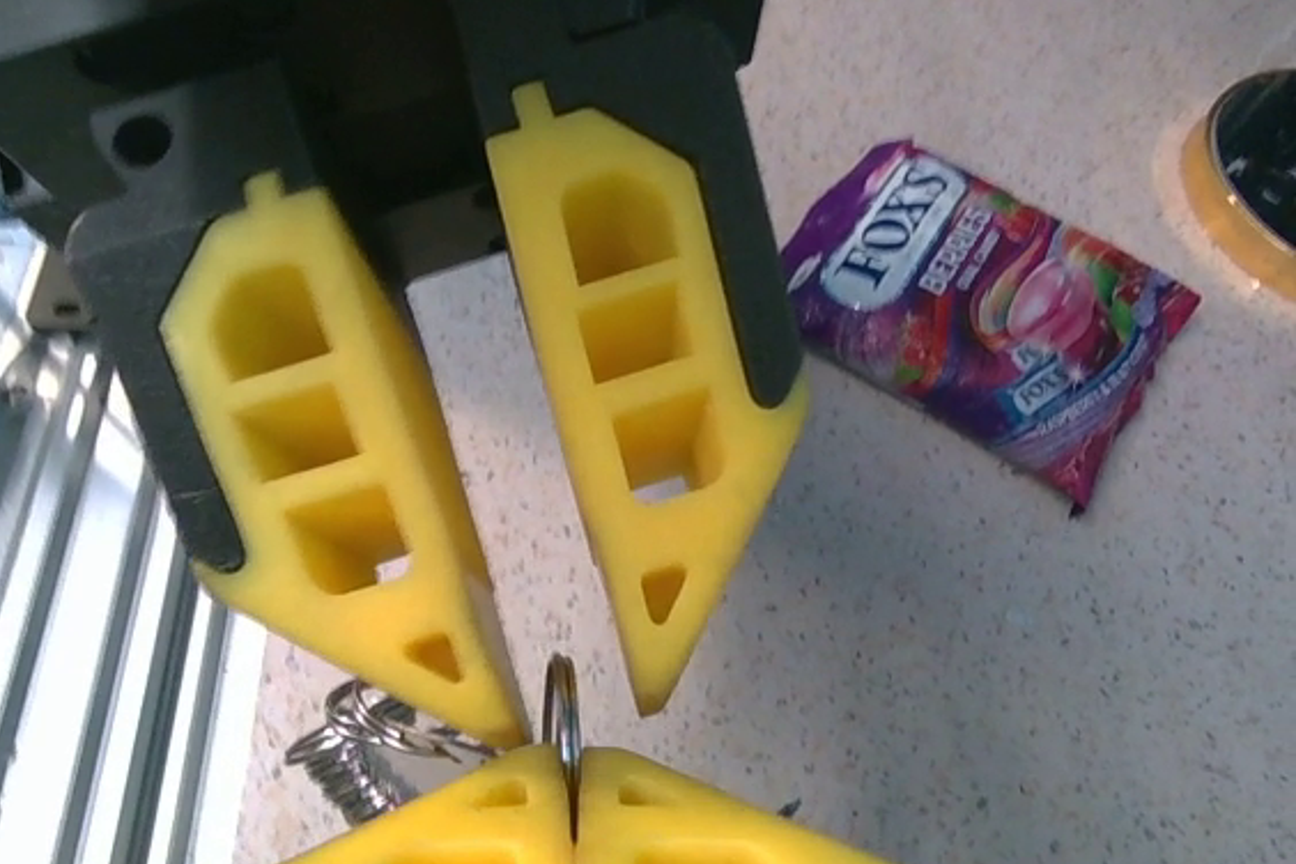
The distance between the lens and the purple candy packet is 0.37 m.
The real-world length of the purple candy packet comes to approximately 0.16 m.
